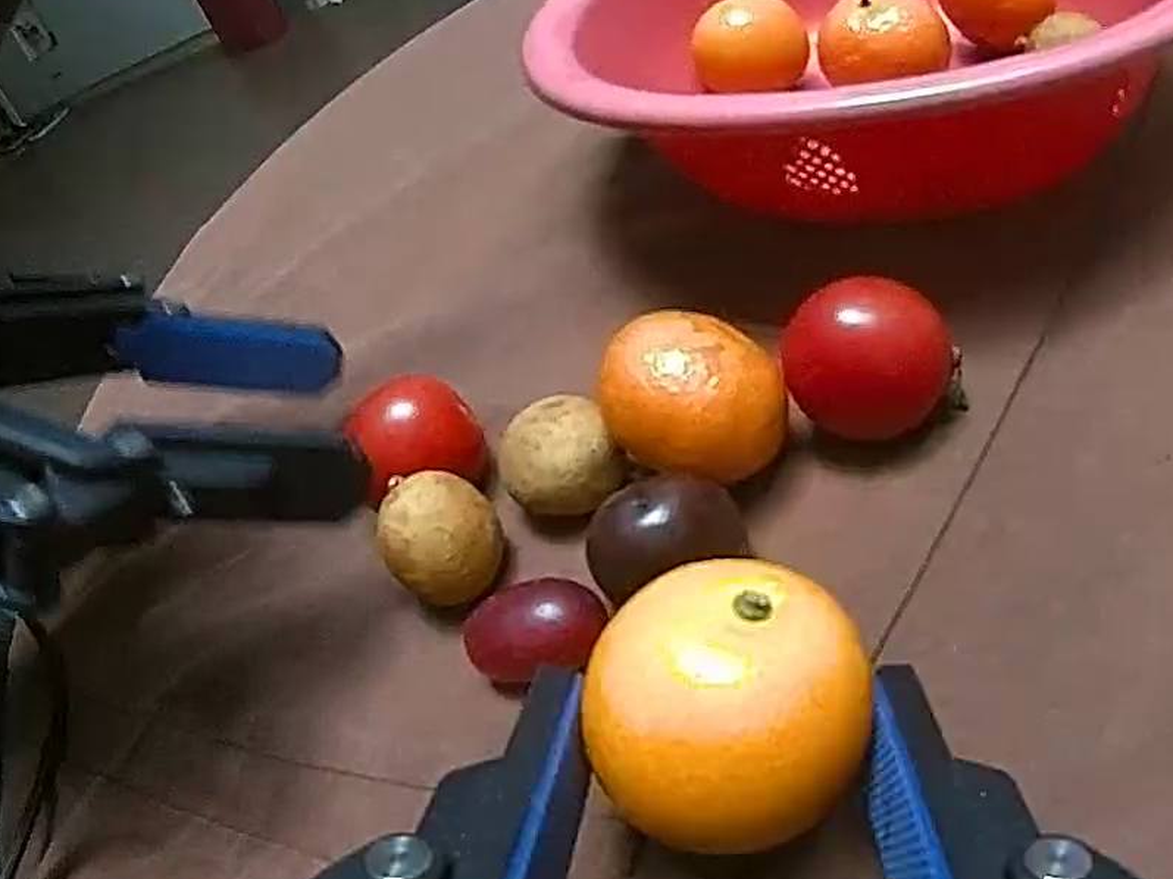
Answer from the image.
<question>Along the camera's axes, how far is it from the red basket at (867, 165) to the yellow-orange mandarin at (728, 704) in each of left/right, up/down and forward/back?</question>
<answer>0.030 metres to the left, 0.090 metres down and 0.080 metres back</answer>
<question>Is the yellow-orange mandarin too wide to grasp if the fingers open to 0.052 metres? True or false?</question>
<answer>False</answer>
